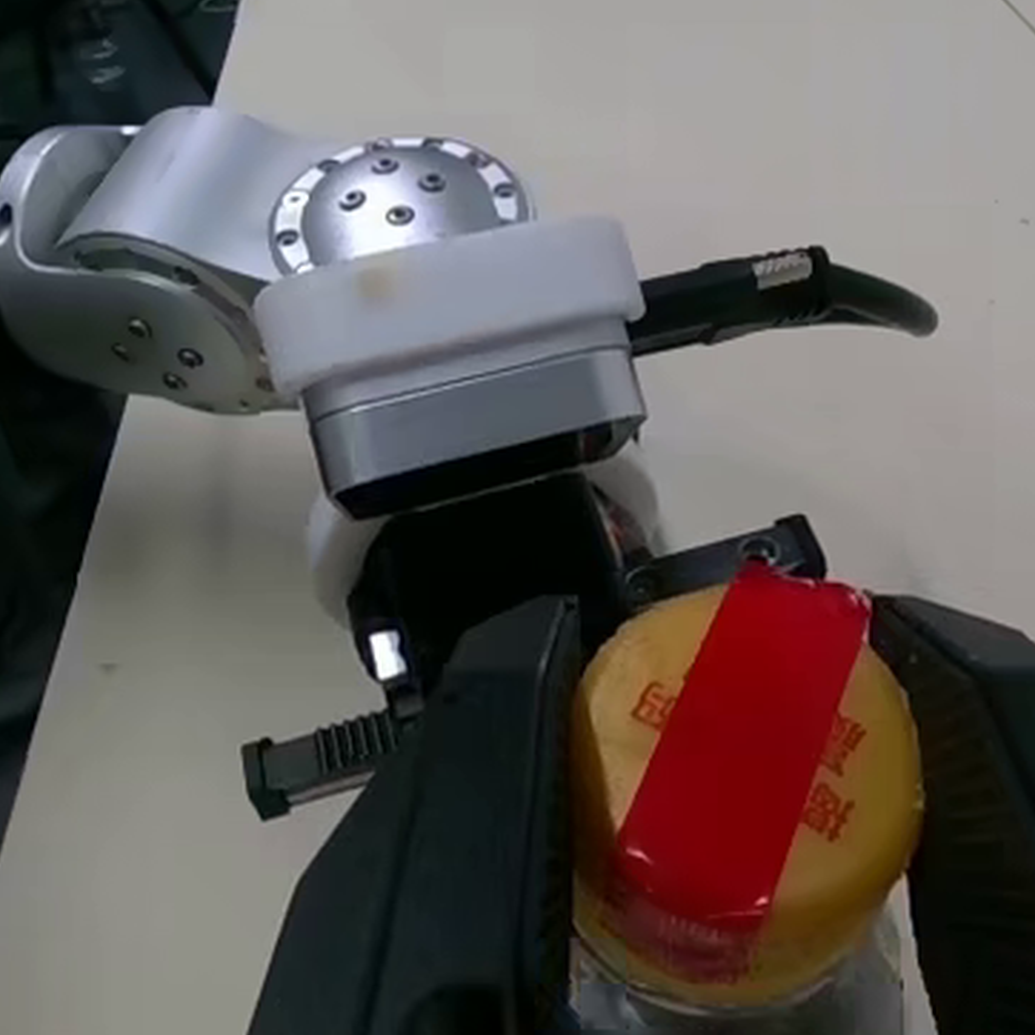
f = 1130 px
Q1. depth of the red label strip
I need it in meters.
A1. 0.079

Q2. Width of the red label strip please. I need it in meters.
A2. 0.011

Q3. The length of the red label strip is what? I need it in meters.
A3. 0.026

